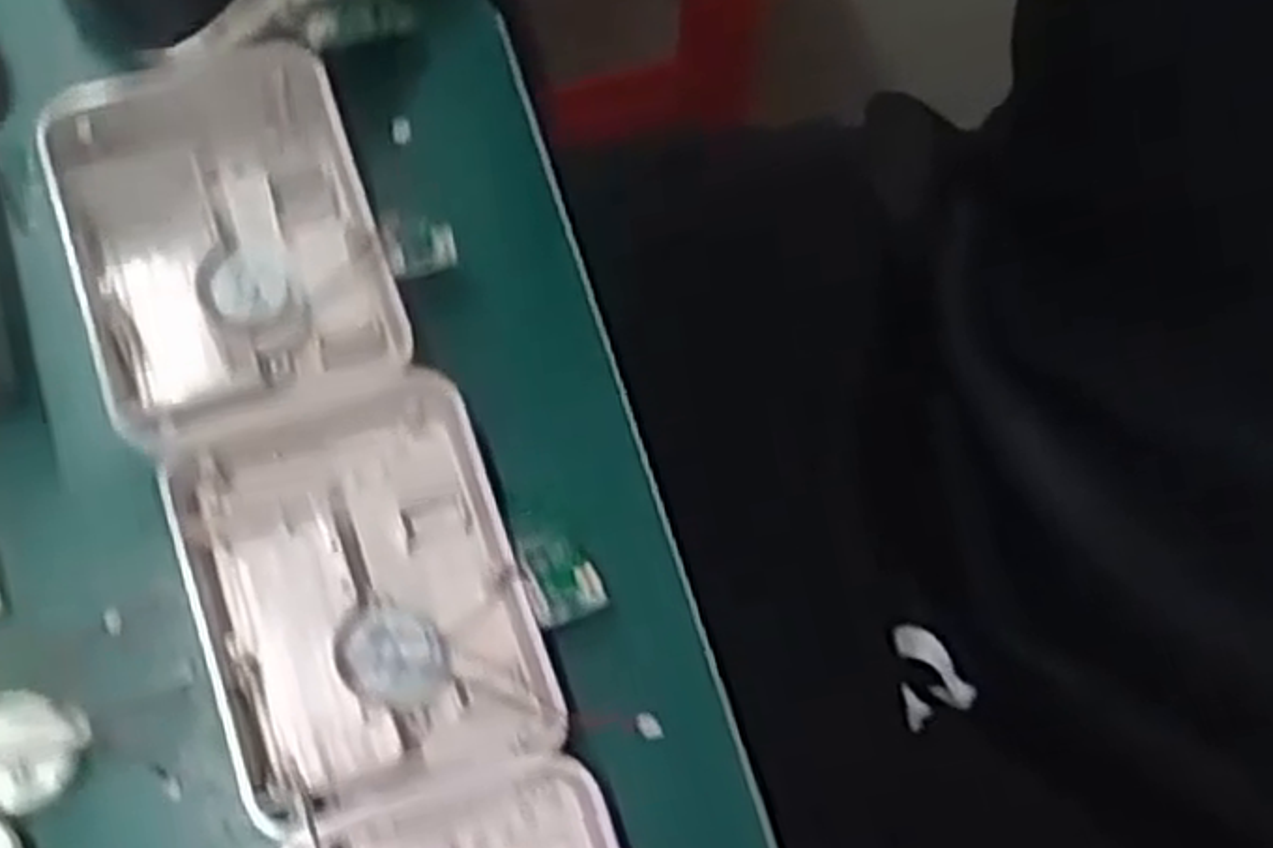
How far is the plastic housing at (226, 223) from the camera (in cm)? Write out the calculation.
Endpoints: (167, 59), (280, 403)
True span ≈ 12.4 cm
Apparent span = √((280 - 167)² + (403 - 59)²) = 362 px
Focal length ≈ 1330 px
Depth = focal length · true span / apparent span = 1330 · 12.4 / 362 = 45.6 cm
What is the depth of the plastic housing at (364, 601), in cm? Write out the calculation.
Endpoints: (293, 414), (409, 781)
True span ≈ 12.3 cm
Apparent span = √((409 - 293)² + (781 - 414)²) = 385 px
Depth = focal length · true span / apparent span = 1330 · 12.3 / 385 = 42.5 cm
